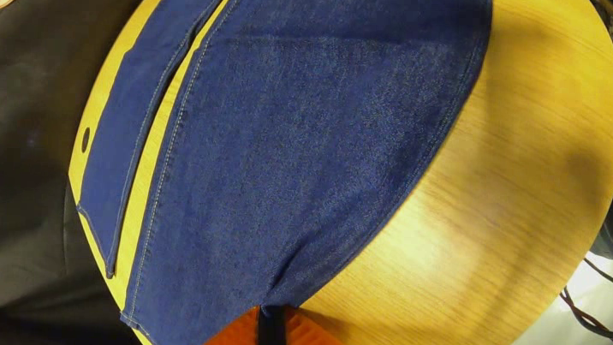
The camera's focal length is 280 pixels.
the surface at (85, 88) z-depth ... 19.7 inches
distant one of the surface at (223, 184), the surface at (288, 195) ... the surface at (223, 184)
the surface at (139, 86) depth from viewpoint ... 11.1 inches
range to the surface at (59, 156) ... 20.3 inches
farther from camera (the surface at (325, 137) vs the surface at (244, 123)) ... the surface at (244, 123)
the surface at (223, 184) / the surface at (244, 123) distance ... 1.8 inches
